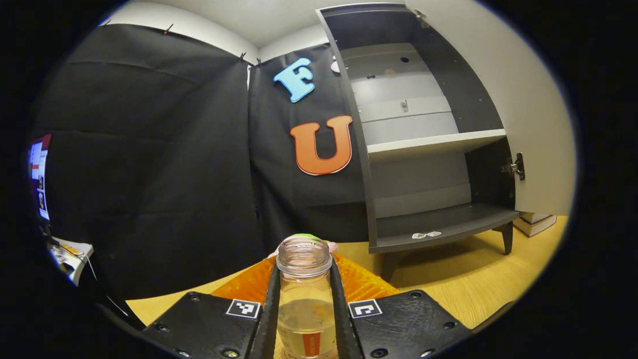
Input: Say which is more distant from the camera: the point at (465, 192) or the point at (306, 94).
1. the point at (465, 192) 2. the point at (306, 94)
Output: 2
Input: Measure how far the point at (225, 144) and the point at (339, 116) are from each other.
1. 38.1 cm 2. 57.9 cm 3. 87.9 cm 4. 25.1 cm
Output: 2
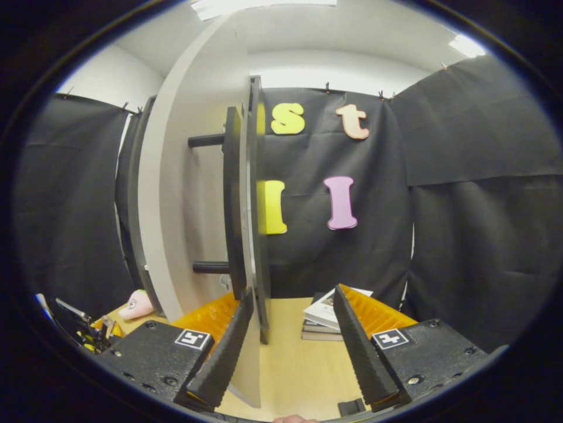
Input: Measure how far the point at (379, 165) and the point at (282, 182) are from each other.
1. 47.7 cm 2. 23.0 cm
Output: 1
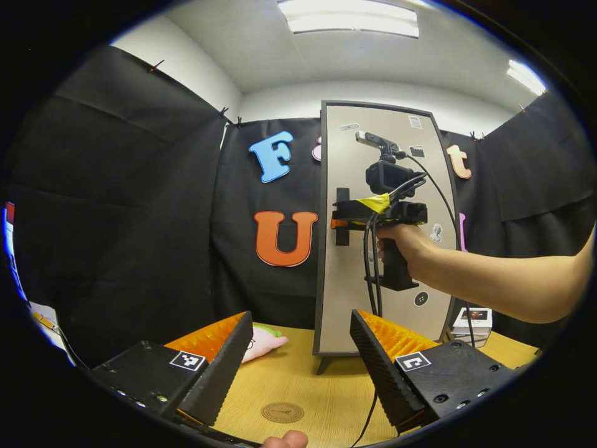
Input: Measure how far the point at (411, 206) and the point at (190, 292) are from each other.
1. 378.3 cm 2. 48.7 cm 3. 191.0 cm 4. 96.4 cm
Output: 4
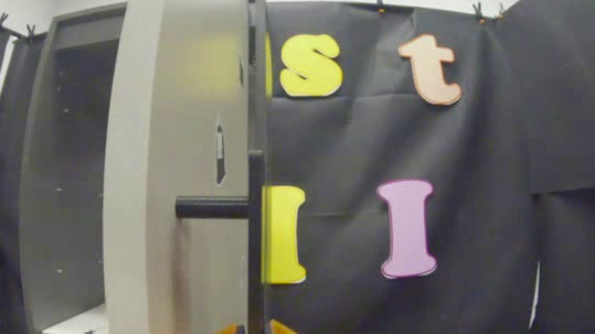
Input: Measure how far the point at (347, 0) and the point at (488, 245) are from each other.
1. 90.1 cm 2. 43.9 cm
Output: 1
